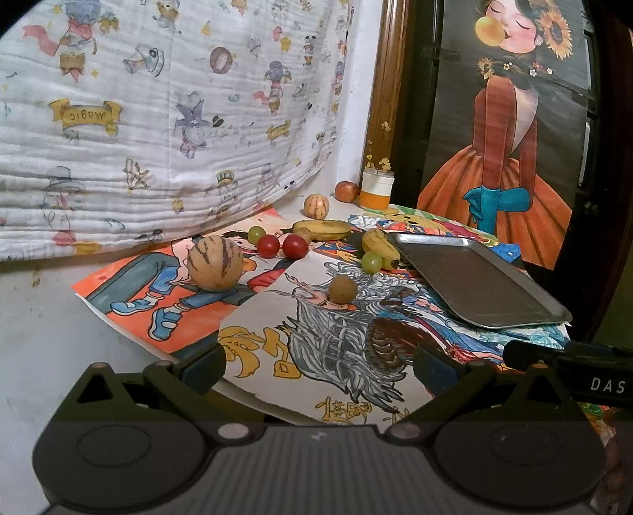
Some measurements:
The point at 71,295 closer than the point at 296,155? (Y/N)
Y
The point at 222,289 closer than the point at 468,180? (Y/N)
Y
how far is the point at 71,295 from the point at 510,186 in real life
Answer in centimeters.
114.4
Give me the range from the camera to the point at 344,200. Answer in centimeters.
78.4
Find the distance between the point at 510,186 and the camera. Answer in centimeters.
83.2
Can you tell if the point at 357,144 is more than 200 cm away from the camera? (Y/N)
N
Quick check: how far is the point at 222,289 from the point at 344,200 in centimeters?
59.5
